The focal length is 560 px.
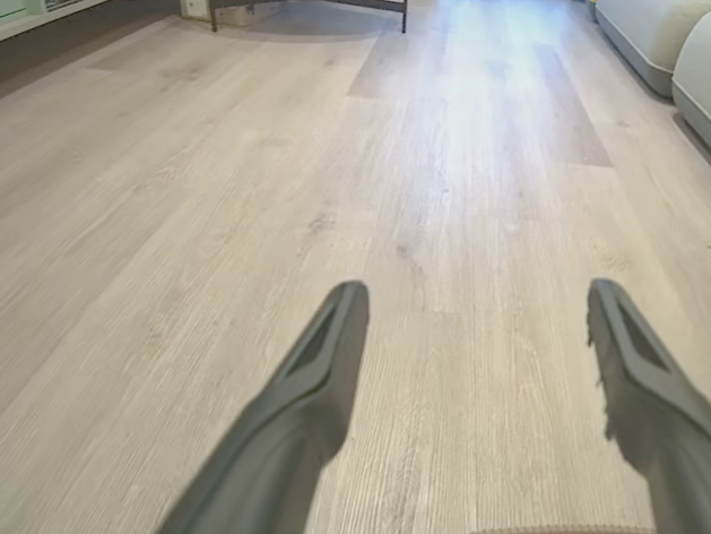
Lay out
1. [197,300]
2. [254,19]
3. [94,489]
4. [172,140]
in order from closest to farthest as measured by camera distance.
[94,489] < [197,300] < [172,140] < [254,19]

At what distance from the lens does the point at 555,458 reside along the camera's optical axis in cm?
64.5

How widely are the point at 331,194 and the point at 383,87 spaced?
0.667 meters

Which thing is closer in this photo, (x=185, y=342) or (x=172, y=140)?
(x=185, y=342)

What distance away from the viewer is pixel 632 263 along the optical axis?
3.123ft

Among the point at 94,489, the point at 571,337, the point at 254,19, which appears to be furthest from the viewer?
the point at 254,19

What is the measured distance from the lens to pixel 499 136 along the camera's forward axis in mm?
1411

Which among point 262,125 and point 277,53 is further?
point 277,53

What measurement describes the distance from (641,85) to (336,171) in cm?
128.4

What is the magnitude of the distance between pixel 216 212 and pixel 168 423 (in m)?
0.480

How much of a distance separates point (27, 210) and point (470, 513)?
0.950 metres

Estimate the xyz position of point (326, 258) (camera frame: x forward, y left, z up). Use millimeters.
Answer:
(986, 48, 16)

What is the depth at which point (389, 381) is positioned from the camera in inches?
29.98

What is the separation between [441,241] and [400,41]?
4.524ft

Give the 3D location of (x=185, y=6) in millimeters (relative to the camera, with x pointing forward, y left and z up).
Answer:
(2164, 619, 968)

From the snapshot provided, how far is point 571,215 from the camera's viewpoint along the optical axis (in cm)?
109.6

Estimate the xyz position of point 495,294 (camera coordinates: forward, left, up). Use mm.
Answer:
(897, -228, -47)

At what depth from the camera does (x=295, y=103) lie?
1.556 metres

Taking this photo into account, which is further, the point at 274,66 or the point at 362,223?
the point at 274,66

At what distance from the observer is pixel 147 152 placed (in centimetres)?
131.7

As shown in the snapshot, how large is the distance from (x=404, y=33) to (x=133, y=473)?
1976 millimetres

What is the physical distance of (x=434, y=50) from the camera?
204.6 cm

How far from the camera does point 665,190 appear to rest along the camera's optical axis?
3.856 ft
